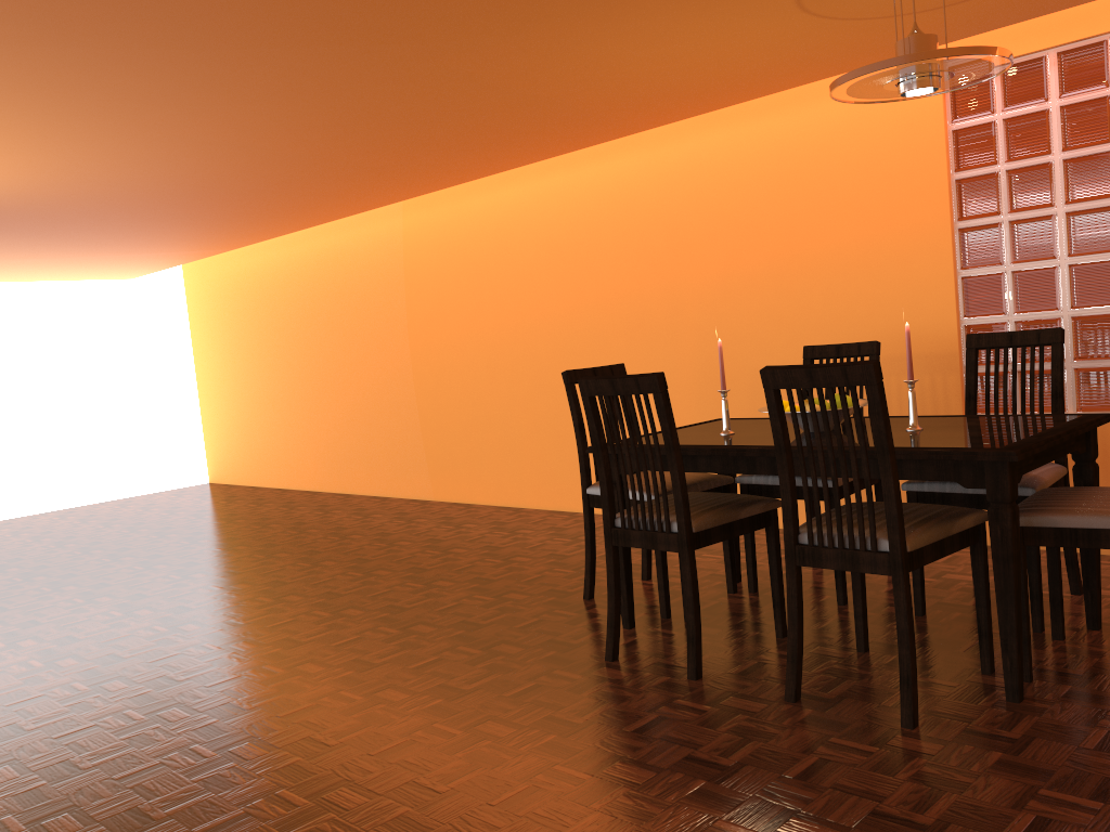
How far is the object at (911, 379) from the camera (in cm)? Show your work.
Edge pixels: (909, 325), (912, 445)
True size ≈ 32.1 cm
Apparent size = √((912 − 909)² + (445 − 325)²) = 120 px
Focal length ≈ 960 px
Depth = focal length × true size ÷ apparent size = 960 × 32.1 ÷ 120 = 256.8 cm
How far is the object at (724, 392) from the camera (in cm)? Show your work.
Edge pixels: (721, 339), (727, 444)
True size ≈ 31.5 cm
Apparent size = √((727 − 721)² + (444 − 339)²) = 105 px
Depth = focal length × true size ÷ apparent size = 960 × 31.5 ÷ 105 = 288.0 cm
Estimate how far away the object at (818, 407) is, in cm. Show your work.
Edge pixels: (758, 409), (865, 409)
True size ≈ 30.6 cm
Apparent size = 865 − 758 = 107 px
Depth = focal length × true size ÷ apparent size = 960 × 30.6 ÷ 107 = 274.5 cm
